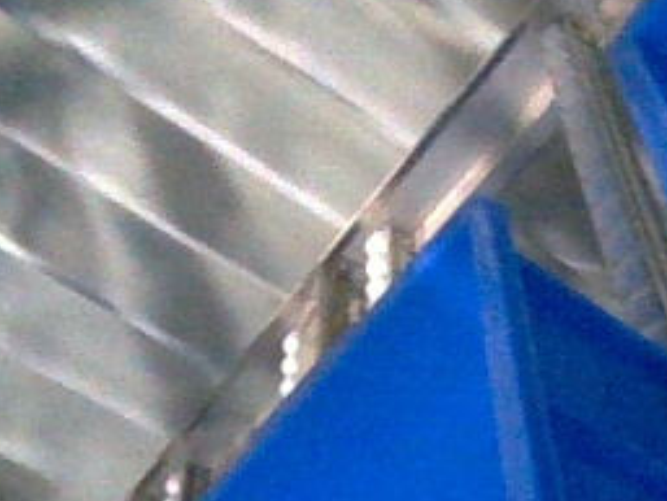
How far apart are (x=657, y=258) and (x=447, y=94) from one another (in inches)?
18.28

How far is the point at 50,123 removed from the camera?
46.50 inches

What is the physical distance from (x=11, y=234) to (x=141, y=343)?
19.8cm

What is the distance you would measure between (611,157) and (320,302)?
1.479ft

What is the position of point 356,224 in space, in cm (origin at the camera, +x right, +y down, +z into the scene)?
(2.8, -2.7, 115.9)

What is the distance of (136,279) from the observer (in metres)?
1.271

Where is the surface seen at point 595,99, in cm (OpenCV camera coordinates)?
(22.4, -12.8, 87.7)

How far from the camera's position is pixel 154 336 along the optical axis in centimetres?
130.7

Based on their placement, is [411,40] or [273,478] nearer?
[273,478]

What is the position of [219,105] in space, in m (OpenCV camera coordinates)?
(-0.119, -0.153, 1.147)

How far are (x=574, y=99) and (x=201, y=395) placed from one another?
66.7 centimetres

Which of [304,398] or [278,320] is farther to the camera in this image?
[278,320]

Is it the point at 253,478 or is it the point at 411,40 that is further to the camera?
the point at 411,40

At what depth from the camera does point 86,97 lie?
1160 millimetres

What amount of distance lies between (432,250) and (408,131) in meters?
0.576

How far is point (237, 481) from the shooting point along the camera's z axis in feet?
2.249

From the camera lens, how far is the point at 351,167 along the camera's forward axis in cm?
116.2

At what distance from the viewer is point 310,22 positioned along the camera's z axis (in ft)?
3.567

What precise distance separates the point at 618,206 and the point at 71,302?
2.517ft

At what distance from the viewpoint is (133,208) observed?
1.225 m

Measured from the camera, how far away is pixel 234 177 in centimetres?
118.8
